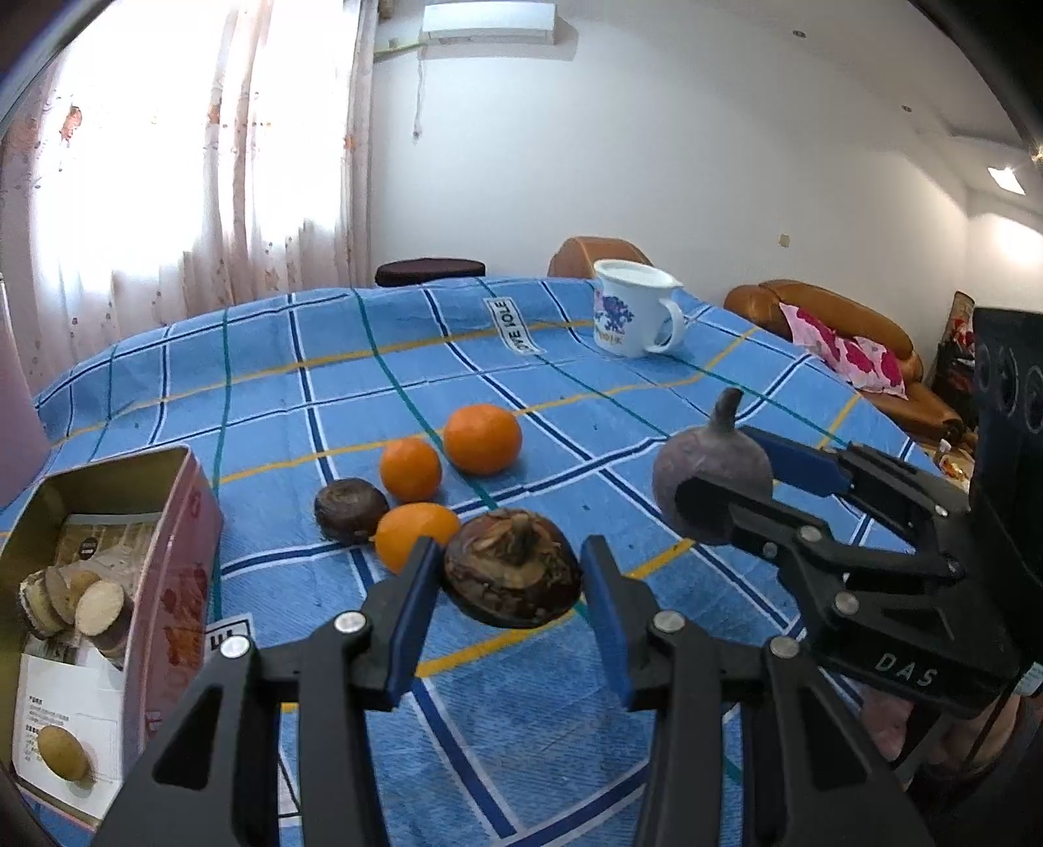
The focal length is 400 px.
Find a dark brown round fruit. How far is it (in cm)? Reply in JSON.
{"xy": [512, 569], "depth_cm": 10.4}
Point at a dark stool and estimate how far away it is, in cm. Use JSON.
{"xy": [411, 272], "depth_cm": 188.3}
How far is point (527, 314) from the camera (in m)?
0.45
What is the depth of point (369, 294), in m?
0.39
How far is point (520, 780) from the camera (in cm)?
9.7
